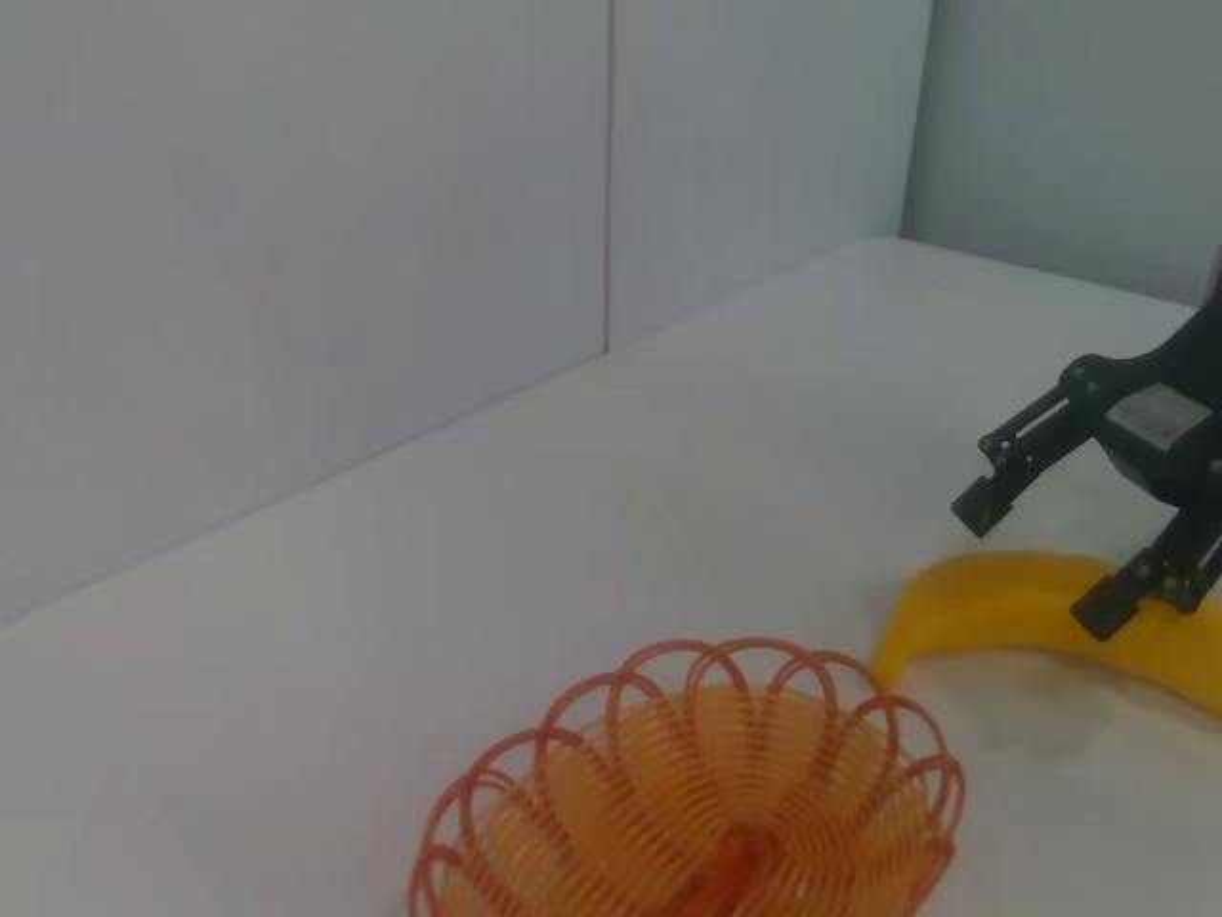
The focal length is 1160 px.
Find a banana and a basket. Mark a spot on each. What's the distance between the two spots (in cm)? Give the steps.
Banana: pixel (1041, 619), depth ≈ 46.7 cm
Basket: pixel (697, 799), depth ≈ 37.4 cm
Gap across the image ≈ 15.1 cm
Depth gap = 46.7 − 37.4 = 9.3 cm
Total distance = √(gap across the image² + depth gap²) = √(15.1² + 9.3²) = 17.7 cm
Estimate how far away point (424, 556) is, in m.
0.534
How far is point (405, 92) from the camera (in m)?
0.545
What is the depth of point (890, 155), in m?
0.932
